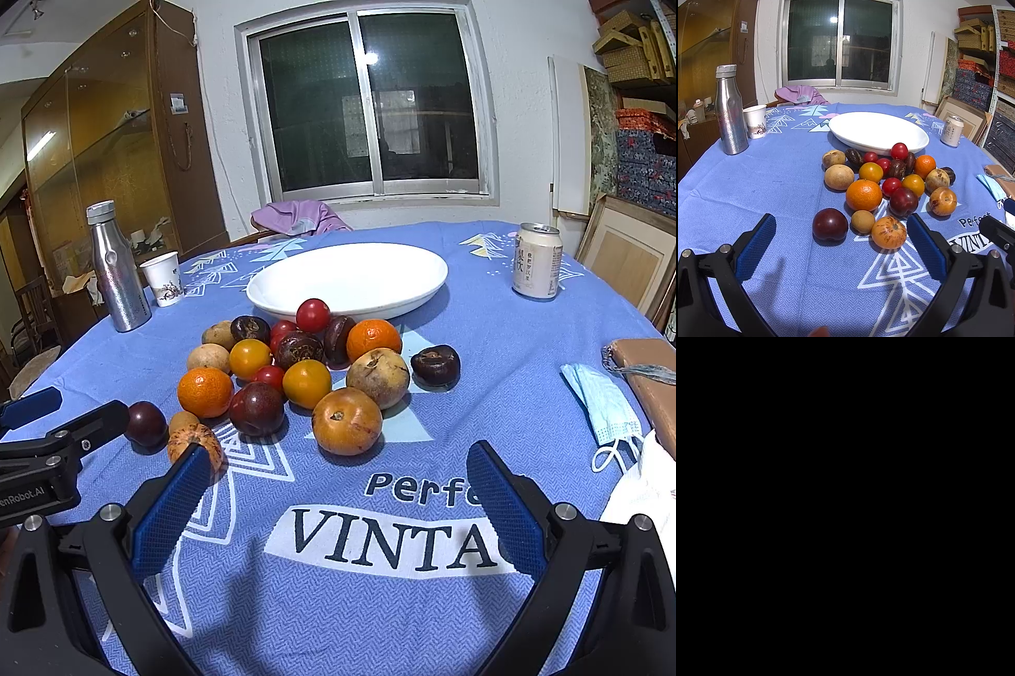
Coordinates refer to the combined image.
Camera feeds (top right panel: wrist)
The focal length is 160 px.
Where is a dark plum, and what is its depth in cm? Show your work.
Pixel: (829, 224)
Opposite edges: (812, 224), (848, 225)
Span in the image = √((848 - 812)² + (225 - 224)²) = 36 px
Actual span ≈ 3.9 cm
Distance from the camera = focal length × actual span / span in the image = 160 × 3.9 / 36 = 17.3 cm
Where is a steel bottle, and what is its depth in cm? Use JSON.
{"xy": [729, 111], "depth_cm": 27.5}
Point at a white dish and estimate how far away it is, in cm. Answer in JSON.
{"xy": [878, 132], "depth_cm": 42.5}
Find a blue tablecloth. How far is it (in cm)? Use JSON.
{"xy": [766, 187], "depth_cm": 24.4}
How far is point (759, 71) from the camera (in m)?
1.145
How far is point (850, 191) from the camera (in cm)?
20.0
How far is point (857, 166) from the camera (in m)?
0.273
